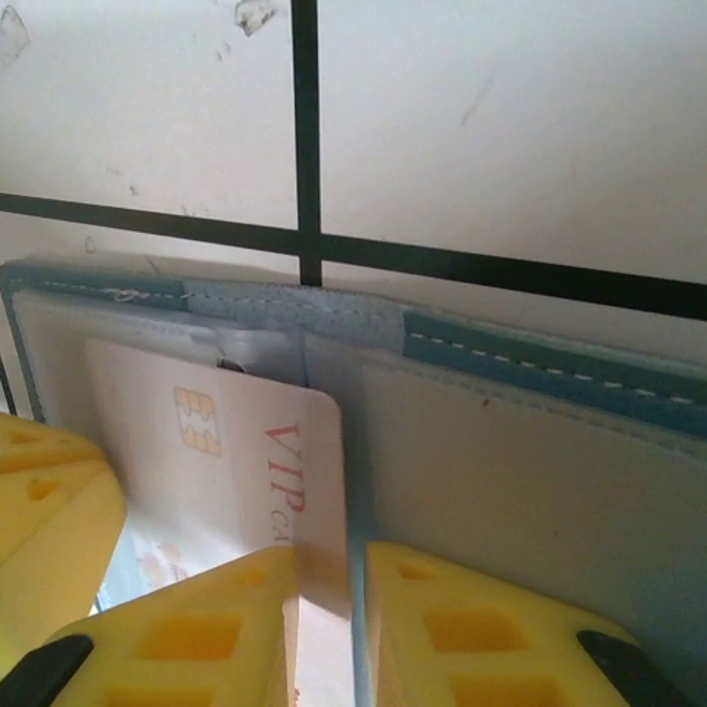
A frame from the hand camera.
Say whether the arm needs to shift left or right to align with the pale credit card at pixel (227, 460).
Left.
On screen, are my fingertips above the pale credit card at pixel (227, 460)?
No.
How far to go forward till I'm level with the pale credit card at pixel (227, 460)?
About 12 mm.
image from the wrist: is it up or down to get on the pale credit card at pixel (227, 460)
Up.
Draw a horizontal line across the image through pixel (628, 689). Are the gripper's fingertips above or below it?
Above.
